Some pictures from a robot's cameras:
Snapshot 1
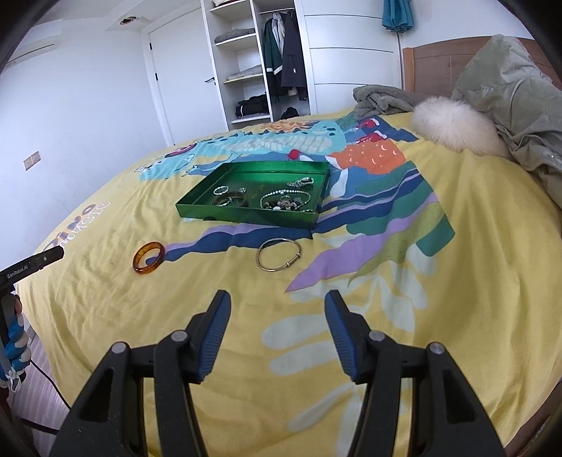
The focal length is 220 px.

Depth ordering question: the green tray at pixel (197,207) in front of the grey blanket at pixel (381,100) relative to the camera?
yes
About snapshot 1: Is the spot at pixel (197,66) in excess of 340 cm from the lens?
no
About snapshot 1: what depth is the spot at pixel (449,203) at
approx. 23 cm
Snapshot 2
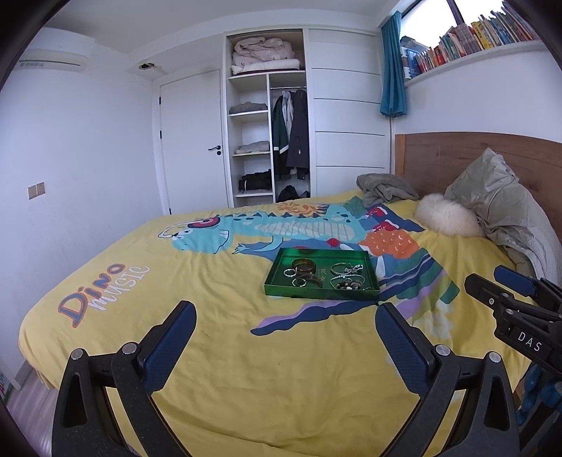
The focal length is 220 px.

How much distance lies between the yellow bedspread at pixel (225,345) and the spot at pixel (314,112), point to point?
approx. 178 cm
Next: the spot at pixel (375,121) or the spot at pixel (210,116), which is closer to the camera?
the spot at pixel (375,121)
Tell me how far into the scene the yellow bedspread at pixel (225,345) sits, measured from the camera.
approx. 41 cm
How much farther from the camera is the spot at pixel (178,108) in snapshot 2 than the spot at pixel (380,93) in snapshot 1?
136 cm
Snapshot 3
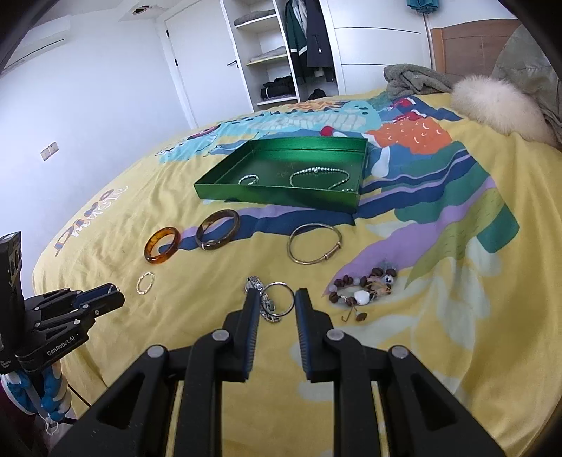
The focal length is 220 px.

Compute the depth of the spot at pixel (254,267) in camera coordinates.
approx. 26 cm
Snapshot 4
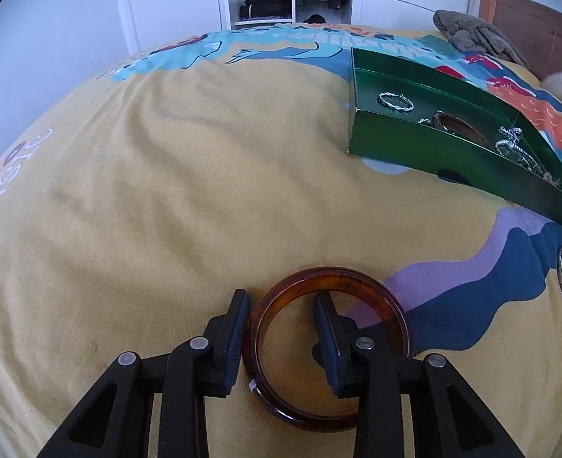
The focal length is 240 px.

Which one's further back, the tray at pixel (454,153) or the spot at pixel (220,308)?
the tray at pixel (454,153)
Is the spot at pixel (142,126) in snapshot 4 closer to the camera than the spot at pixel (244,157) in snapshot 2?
yes
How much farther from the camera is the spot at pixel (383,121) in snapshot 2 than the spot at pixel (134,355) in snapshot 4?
150 cm
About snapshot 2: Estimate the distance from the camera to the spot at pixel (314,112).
approx. 158 cm
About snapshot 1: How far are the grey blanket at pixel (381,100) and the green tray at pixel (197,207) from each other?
approx. 78 cm
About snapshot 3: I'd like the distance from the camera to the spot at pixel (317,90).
approx. 149 cm
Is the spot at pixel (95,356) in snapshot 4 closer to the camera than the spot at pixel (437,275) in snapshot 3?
yes
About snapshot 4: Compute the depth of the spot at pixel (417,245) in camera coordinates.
approx. 12 cm
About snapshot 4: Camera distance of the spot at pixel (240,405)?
approx. 8 cm
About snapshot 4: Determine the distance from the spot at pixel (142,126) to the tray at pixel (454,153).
approx. 27 cm
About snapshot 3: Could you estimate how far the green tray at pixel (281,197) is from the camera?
approx. 32 cm
